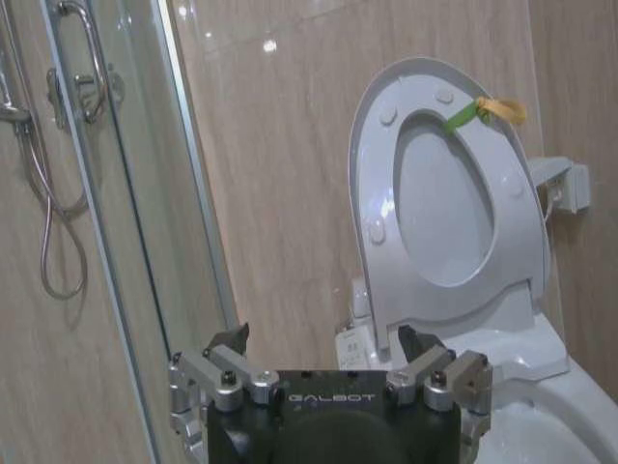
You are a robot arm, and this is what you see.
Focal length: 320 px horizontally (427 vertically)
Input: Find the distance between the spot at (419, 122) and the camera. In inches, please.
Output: around 28.9 in
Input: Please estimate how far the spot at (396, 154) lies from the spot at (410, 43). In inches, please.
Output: around 16.4 in
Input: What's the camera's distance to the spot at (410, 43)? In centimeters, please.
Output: around 97.4 cm
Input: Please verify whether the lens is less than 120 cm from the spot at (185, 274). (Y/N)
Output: Y
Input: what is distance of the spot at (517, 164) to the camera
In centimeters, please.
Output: around 65.4 cm
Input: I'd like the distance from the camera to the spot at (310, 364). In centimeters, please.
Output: around 100.1 cm
